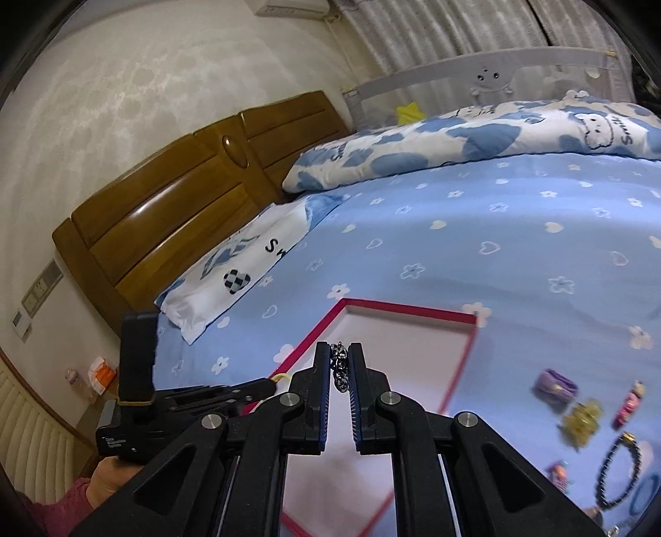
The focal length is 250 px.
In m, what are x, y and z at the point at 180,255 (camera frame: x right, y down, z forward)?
(-0.602, -0.106, 0.856)

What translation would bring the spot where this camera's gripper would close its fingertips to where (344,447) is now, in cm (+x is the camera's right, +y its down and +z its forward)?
(0.8, 13.1, 9.1)

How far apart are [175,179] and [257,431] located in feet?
3.556

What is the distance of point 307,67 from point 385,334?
1.925m

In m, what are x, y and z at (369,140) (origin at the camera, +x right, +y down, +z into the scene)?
(0.150, -0.636, 1.002)

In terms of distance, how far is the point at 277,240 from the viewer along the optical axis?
0.732 m

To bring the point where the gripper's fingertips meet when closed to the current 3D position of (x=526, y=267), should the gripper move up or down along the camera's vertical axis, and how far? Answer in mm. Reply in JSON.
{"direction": "up", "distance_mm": 59}

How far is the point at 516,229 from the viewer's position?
363 millimetres

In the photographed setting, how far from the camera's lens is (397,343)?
31.0cm

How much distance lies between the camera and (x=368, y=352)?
0.321 m

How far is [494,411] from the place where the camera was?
7.25 inches

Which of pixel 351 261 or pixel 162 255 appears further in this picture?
pixel 162 255

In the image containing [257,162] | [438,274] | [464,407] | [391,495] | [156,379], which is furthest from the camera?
[257,162]

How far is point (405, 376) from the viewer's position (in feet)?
0.871

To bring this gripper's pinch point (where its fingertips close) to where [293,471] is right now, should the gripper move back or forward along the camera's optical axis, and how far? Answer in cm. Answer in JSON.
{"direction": "forward", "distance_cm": 8.2}

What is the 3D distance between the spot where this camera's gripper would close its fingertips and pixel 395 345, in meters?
0.200

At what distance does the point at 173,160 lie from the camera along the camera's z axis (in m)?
0.803

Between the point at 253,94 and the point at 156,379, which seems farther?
the point at 253,94

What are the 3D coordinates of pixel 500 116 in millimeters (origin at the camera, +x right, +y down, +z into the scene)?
(635, -640, 663)

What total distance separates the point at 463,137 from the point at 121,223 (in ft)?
4.170

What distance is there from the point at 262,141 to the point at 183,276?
2.482ft

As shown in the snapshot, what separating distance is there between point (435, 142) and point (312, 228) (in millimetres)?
543

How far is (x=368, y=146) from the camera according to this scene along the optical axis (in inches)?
38.15

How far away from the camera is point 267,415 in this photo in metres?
0.071

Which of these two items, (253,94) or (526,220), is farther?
(253,94)

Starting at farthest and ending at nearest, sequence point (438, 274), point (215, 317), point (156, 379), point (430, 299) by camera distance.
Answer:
1. point (215, 317)
2. point (156, 379)
3. point (438, 274)
4. point (430, 299)

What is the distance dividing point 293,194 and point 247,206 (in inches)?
9.18
